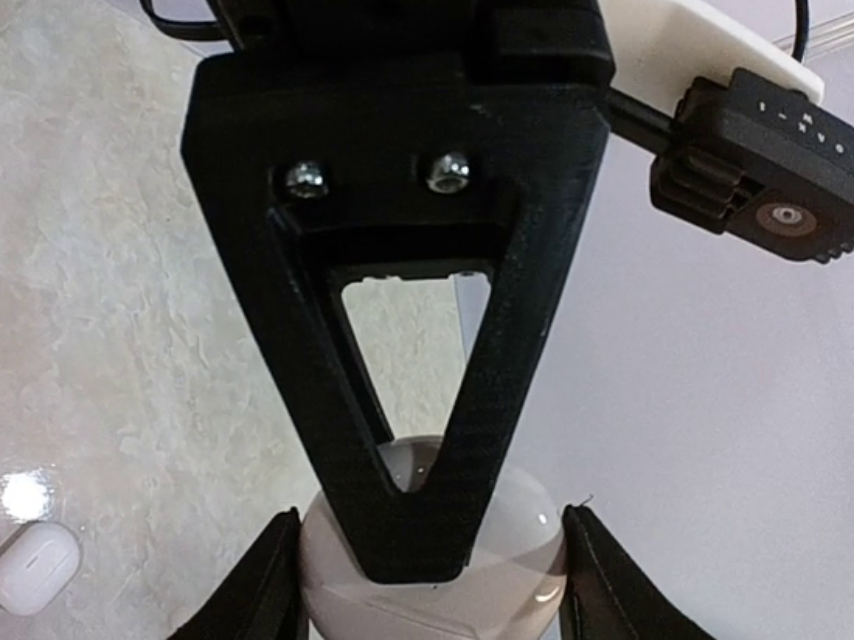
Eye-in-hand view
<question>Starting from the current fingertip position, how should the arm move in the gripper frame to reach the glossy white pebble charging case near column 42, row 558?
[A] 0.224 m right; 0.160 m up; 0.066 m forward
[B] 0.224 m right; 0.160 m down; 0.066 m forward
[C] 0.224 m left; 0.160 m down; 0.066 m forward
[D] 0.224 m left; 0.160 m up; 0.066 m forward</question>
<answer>C</answer>
